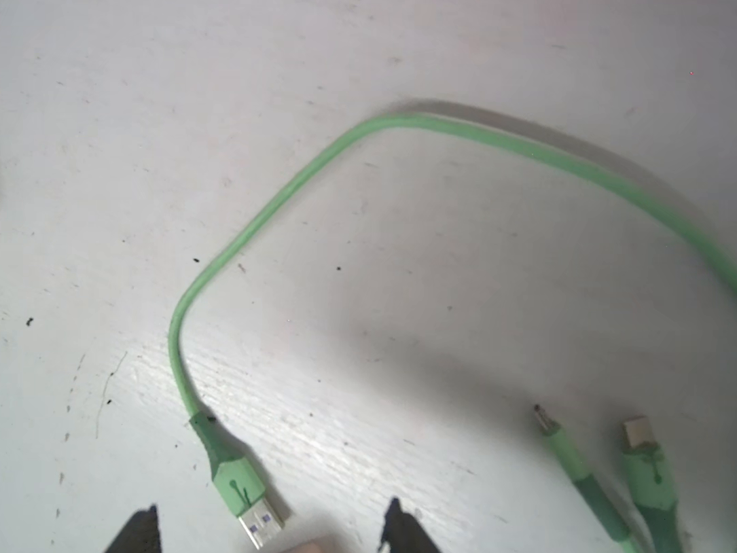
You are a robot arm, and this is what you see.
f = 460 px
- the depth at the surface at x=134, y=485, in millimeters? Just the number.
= 174
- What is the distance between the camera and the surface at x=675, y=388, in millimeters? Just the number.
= 148
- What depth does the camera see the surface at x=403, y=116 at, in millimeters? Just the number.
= 151
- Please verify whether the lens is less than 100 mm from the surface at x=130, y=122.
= No.
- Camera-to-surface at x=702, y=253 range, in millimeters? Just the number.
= 145
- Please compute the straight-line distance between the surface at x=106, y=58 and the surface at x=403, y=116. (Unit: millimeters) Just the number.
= 120
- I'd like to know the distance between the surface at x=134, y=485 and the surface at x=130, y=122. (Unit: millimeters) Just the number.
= 139
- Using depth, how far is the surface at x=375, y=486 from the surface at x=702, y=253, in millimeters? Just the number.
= 112
